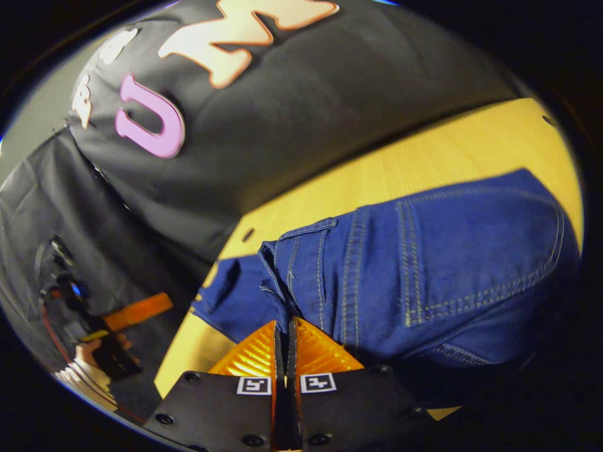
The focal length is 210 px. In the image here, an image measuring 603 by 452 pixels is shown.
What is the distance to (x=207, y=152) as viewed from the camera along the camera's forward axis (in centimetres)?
40.1

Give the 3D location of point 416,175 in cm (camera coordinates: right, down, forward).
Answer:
(15.2, -7.5, 22.7)

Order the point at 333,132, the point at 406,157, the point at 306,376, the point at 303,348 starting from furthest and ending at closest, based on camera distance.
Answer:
1. the point at 333,132
2. the point at 406,157
3. the point at 303,348
4. the point at 306,376

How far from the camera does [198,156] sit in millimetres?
410

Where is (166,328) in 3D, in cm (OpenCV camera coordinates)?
(-36.5, 32.2, 39.3)

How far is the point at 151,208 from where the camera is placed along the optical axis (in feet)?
1.761

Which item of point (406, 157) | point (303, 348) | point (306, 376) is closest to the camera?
point (306, 376)

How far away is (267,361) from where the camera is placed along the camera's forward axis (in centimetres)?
7.8

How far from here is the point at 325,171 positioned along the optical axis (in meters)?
0.415

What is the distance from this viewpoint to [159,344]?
14.02 inches

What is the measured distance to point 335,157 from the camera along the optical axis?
1.288ft

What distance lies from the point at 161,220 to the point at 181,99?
46.3cm

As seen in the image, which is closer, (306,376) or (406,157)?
(306,376)

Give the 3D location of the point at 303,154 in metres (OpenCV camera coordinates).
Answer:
(0.007, -0.169, 0.395)

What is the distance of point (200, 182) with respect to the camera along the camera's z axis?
470mm

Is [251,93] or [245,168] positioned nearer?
[251,93]

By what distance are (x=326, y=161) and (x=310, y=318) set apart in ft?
1.178

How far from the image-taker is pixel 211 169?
0.438 m

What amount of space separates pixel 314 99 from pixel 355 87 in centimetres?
7.9

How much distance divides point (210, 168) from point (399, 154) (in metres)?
0.411

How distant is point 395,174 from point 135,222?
78.2cm

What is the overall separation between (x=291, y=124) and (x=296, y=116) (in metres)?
0.022
